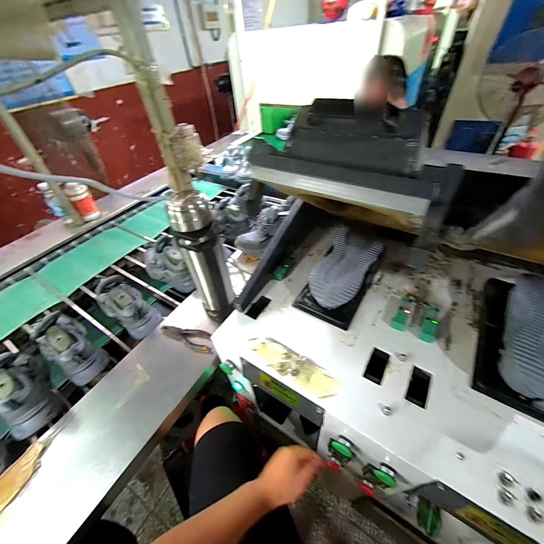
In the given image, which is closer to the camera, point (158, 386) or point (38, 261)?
point (158, 386)

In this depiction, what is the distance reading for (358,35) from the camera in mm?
1544

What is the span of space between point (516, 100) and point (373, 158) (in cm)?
234.6

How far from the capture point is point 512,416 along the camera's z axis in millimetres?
444

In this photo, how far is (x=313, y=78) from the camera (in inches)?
71.04

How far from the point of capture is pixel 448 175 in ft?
1.01

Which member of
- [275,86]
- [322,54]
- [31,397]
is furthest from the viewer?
[275,86]

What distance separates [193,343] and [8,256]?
0.89 meters

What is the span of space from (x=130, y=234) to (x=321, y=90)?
1652 millimetres

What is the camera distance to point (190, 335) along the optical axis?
75.5 centimetres

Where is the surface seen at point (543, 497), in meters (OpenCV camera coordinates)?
(0.399, 0.331, 0.367)

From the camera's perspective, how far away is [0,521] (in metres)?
0.49

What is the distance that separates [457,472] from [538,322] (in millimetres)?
298

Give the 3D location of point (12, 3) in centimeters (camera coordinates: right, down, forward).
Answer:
(-38.7, -40.1, 37.3)

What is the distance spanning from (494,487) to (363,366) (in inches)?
9.46

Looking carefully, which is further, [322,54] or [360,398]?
[322,54]

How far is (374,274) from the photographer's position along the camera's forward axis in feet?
2.29

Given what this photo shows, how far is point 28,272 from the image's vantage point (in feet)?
3.33

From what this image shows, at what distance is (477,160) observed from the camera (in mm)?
666

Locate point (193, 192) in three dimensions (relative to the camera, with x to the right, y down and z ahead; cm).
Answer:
(-18.1, -18.2, 57.5)

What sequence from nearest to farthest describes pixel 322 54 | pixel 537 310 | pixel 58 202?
1. pixel 537 310
2. pixel 58 202
3. pixel 322 54

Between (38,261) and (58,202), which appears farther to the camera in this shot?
(58,202)

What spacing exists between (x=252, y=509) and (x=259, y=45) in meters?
2.39
